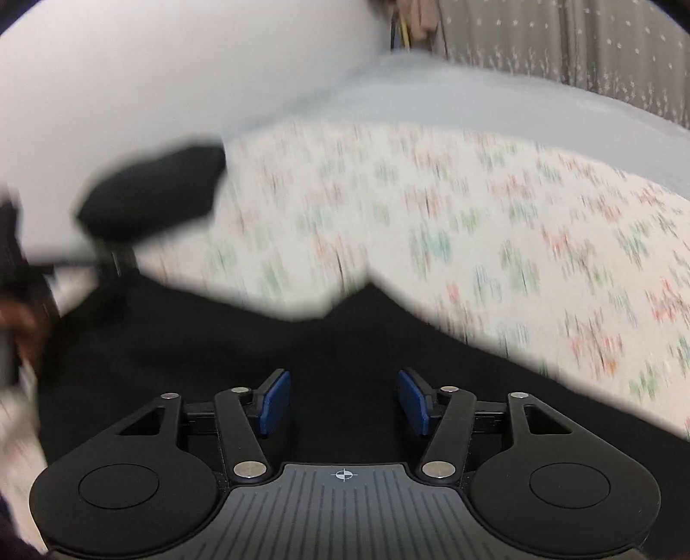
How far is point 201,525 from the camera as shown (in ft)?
0.128

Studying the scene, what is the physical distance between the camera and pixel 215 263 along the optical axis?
29.0cm

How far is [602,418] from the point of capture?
0.110m

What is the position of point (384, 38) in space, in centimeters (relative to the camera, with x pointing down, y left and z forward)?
(-175.5, -25.1, 161.3)

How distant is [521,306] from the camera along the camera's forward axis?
18.7 centimetres

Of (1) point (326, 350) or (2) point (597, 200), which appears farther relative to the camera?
(2) point (597, 200)

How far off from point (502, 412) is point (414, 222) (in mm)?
208

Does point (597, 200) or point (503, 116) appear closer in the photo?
point (597, 200)

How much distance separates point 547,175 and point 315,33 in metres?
1.657

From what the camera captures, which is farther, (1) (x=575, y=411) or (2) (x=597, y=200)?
(2) (x=597, y=200)

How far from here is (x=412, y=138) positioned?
40.0 cm

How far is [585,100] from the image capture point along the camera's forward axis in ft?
1.769

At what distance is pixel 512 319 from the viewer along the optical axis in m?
0.182

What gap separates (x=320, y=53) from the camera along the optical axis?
53.02 inches

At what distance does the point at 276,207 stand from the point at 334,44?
1.695 metres

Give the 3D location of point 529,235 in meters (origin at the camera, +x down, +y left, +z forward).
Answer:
(-0.052, -0.149, 0.227)

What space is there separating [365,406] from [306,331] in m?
0.059

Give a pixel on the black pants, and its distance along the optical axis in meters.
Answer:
(276, 345), 0.179 meters
